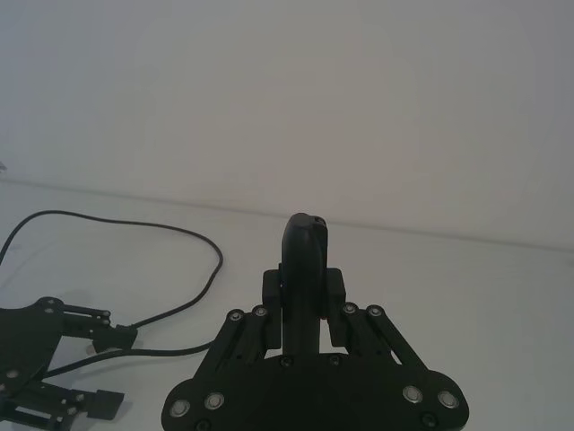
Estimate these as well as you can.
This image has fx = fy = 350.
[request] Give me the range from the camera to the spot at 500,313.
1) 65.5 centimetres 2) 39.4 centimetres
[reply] 2)
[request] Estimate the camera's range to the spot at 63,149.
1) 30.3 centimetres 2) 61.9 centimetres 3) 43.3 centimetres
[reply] 2)
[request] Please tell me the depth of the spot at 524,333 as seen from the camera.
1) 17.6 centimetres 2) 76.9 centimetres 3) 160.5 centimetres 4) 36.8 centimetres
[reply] 4)
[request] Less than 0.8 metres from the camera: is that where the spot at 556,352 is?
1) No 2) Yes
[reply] 2)
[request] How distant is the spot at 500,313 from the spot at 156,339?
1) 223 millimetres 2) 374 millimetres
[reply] 2)
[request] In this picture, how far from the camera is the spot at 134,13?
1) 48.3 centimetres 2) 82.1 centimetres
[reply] 1)
